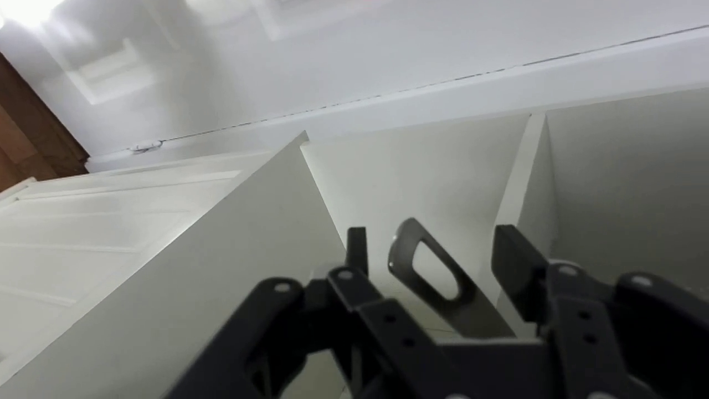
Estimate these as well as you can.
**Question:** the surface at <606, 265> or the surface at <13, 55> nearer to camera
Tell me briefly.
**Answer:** The surface at <606, 265> is in front.

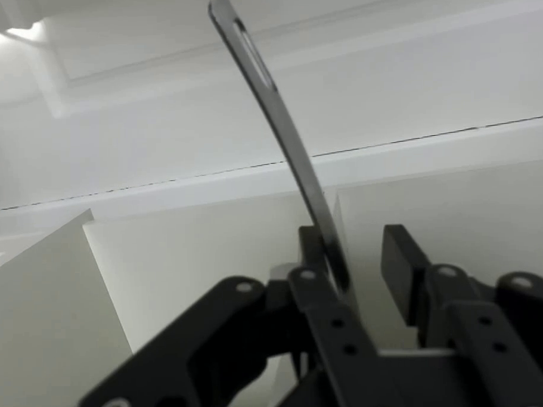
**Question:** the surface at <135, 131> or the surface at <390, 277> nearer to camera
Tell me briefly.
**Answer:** The surface at <390, 277> is in front.

